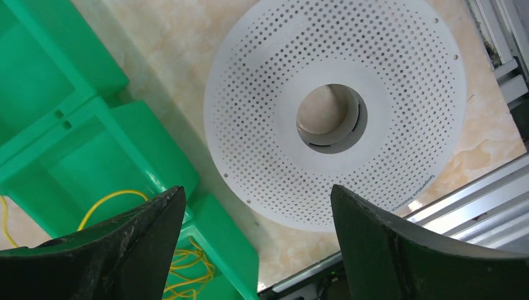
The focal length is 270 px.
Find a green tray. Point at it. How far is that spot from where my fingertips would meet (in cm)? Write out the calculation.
Where the fingertips would meet: at (257, 189), depth ≈ 14.9 cm
Green tray: at (107, 152), depth ≈ 29.1 cm
Ahead = object depth - fingertip depth = 29.1 - 14.9 = 14.2 cm
Right of the fingertips ≈ -16.7 cm
Down from the fingertips ≈ -1.9 cm
Straight-line distance = √(ahead² + right² + down²) = √(14.2² + (-16.7)² + (-1.9)²) = 22.0 cm
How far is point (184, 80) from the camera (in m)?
0.27
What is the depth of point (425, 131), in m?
0.21
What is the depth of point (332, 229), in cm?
23.7
